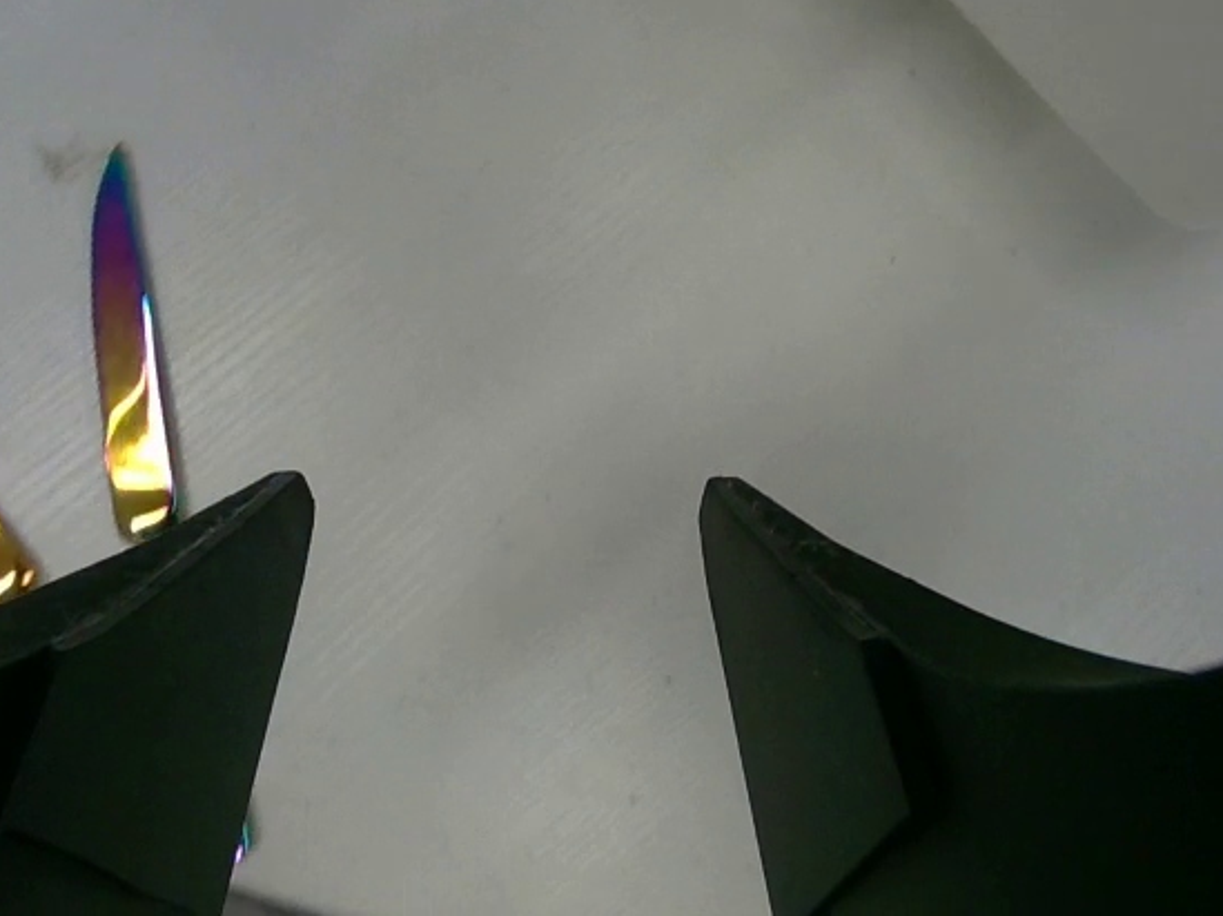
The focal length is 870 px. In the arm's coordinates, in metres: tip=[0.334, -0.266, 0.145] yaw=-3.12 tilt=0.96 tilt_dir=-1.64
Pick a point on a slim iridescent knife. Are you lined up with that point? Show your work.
Slim iridescent knife: at (125, 359)
Spot straight below the gripper: (471, 477)
Error right in the picture: about -0.105 m
Error up in the picture: about 0.034 m
Picture right, in the arm's axes = (cos(yaw), sin(yaw)) = (cos(-3.12), sin(-3.12)) = (-1.000, -0.022)
Picture up, in the arm's axes = (-sin(yaw), cos(yaw)) = (0.022, -1.000)
Move = error right * picture right + error up * picture up = -0.105 * (-1.000, -0.022) + 0.034 * (0.022, -1.000) = (0.106, -0.032) m
Goal = tip + move = (0.334, -0.266) + (0.106, -0.032) = (0.440, -0.298) m
Distance to move = sqrt(0.106^2 + (-0.032)^2) = 0.111 m
Lined up (within 0.02 m)? 0.111 >= 0.02, so no
